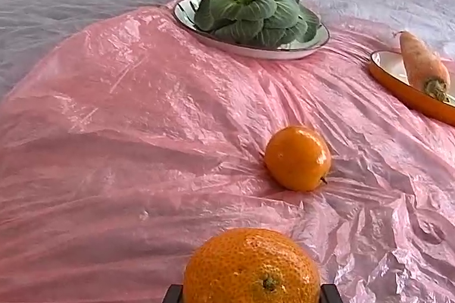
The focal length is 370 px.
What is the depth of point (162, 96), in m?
0.233
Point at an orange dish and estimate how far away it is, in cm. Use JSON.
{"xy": [384, 71], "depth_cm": 37.3}
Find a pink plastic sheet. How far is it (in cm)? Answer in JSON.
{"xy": [122, 154], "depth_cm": 19.4}
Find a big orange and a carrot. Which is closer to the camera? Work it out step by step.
Big orange: pixel (252, 286), depth: about 9.7 cm
Carrot: pixel (427, 73), depth: about 34.9 cm
Depths: 9.7 < 34.9
Answer: big orange
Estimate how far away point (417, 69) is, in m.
0.359
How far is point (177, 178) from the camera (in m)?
0.194
